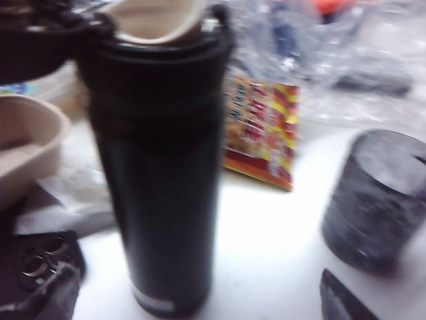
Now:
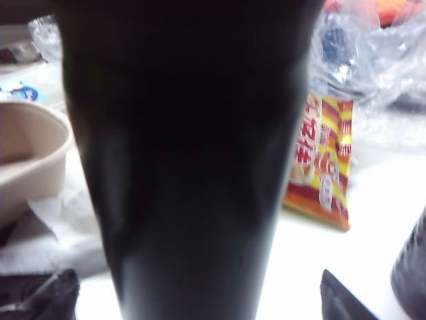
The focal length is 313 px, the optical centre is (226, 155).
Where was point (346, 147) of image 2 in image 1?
[292, 125]
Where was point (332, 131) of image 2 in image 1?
[280, 112]
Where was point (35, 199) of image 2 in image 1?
[41, 177]
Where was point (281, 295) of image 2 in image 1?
[237, 238]
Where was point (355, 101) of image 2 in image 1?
[301, 86]
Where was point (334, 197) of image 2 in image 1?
[280, 166]
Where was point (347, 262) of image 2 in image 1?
[287, 213]
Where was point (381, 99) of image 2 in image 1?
[323, 83]
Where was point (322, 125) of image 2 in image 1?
[270, 108]
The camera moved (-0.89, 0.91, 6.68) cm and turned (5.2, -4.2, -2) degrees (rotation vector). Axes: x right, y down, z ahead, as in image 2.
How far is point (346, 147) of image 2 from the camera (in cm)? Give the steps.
In image 1: (292, 125)
Lens distortion: small
Without the rotation = (292, 125) rotated by (-5.2, 4.2, 2) degrees = (317, 156)
Parallax in x = 317 - 346 = -29 px
Pixels from centre = 317 - 226 = 91 px
Depth = (focal length × move right - pixels from centre × move ahead) / parallax = (313 × (-0.89) - 91 × 6.68) / (-29) = (-278.57 - 607.88) / (-29) = -886.45 / (-29) = 30.6 cm
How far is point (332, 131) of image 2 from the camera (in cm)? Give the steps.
In image 1: (280, 112)
Lens distortion: small
Without the rotation = (280, 112) rotated by (-5.2, 4.2, 2) degrees = (304, 143)
Parallax in x = 304 - 332 = -28 px
Pixels from centre = 304 - 226 = 78 px
Depth = (focal length × move right - pixels from centre × move ahead) / parallax = (313 × (-0.89) - 78 × 6.68) / (-28) = (-278.57 - 521.04) / (-28) = -799.61 / (-28) = 28.6 cm
